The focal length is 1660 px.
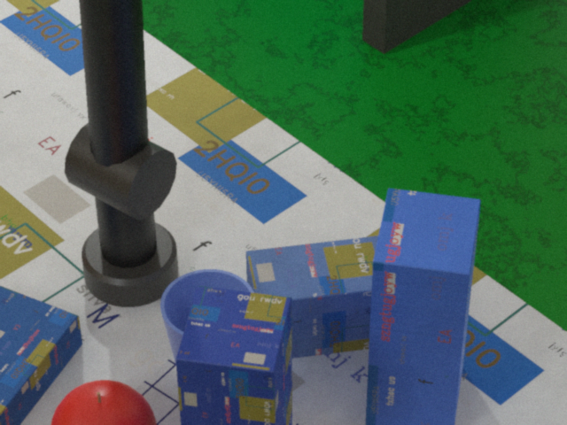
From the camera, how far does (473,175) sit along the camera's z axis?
2.521 meters

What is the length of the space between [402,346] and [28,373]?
307 mm

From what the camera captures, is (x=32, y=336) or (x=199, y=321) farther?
(x=32, y=336)

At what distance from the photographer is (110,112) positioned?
1.312 metres

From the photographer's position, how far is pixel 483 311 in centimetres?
144.1

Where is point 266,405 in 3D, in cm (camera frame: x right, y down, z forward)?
(-1.2, 13.4, 115.7)

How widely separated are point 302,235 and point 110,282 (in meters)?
0.191

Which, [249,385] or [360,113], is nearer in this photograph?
[249,385]

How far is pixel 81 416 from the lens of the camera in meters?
1.265

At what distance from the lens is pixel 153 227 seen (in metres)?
1.426

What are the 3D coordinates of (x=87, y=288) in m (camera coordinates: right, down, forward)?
(-0.173, 0.067, 1.463)

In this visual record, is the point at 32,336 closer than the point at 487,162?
Yes

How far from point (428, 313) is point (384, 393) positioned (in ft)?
0.339

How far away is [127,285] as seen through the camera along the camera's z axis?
4.665 feet

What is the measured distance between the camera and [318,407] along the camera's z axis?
1.365 meters

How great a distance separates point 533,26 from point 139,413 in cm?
166.3

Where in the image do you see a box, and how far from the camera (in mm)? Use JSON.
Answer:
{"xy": [420, 307], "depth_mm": 1236}

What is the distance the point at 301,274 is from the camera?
54.02 inches
